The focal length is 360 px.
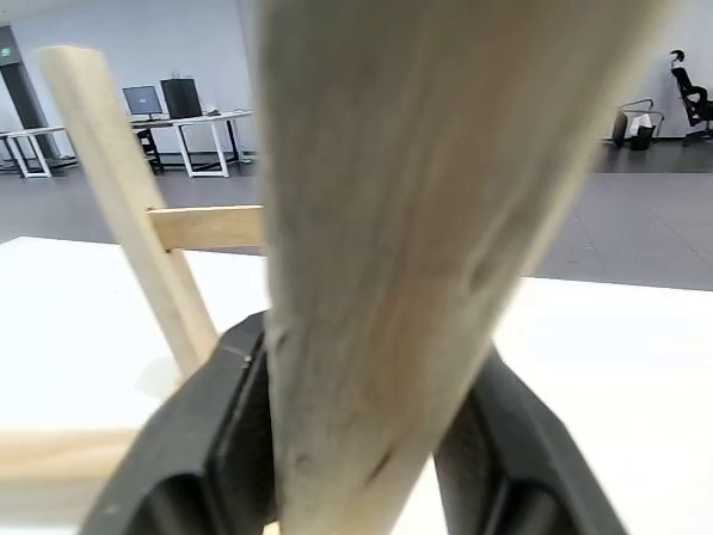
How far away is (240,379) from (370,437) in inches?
1.00

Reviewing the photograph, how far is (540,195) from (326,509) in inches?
2.68

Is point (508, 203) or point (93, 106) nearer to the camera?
point (508, 203)

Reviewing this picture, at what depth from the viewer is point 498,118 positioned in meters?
0.044

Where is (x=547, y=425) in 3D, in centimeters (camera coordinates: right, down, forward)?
(3.4, 2.8, 6.2)

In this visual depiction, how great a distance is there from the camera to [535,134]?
0.045 metres

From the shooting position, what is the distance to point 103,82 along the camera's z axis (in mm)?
179

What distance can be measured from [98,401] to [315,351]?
0.354 m

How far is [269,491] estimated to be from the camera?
2.79 inches

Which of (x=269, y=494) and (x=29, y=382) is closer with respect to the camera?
(x=269, y=494)

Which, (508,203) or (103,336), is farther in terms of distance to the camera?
(103,336)

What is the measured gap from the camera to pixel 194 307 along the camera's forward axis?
0.810 feet

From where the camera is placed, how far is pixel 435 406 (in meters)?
0.060

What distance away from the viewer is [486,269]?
0.173 ft

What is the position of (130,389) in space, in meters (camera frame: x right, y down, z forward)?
(-0.204, 0.111, 0.326)

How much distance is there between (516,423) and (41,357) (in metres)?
0.482

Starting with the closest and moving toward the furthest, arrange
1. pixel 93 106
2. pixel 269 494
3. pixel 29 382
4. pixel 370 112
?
pixel 370 112 → pixel 269 494 → pixel 93 106 → pixel 29 382

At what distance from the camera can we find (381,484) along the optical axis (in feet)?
0.220

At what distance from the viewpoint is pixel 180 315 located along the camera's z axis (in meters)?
0.235

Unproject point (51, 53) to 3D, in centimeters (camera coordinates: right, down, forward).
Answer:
(-12.7, -9.0, 15.6)

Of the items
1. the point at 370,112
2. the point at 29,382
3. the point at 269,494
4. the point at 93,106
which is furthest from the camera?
the point at 29,382

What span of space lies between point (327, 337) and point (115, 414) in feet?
1.093
